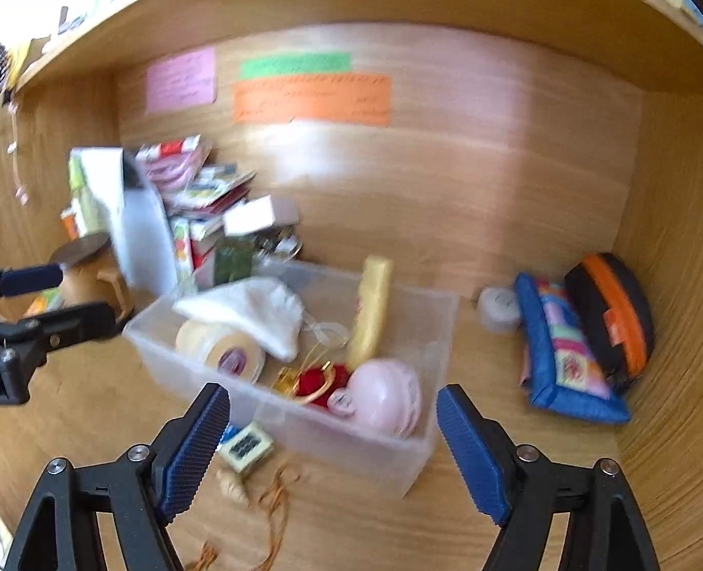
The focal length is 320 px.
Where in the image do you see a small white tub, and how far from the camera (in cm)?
(498, 302), 36.6 cm

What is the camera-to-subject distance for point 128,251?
1.228ft

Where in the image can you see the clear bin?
(337, 436)

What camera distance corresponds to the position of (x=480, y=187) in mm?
342

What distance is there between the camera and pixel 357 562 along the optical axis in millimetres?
148

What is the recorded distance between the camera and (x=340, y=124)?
0.348 meters

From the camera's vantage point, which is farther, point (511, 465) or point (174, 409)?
point (174, 409)

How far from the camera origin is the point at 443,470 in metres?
0.213

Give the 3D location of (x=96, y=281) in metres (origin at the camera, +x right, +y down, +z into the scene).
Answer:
(-0.280, -0.011, 0.266)

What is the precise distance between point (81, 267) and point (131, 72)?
0.366 m

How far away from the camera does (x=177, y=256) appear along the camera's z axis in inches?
14.09

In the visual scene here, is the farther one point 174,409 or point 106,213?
point 106,213

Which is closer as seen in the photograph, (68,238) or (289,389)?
(289,389)

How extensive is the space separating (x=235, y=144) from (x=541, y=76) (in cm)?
40.3

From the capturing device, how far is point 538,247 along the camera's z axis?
351 millimetres

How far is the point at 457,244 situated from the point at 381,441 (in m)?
0.290

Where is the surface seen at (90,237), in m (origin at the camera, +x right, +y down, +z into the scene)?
(-0.321, -0.068, 0.289)

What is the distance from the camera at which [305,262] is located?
0.453m

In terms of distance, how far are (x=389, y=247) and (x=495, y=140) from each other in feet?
0.641
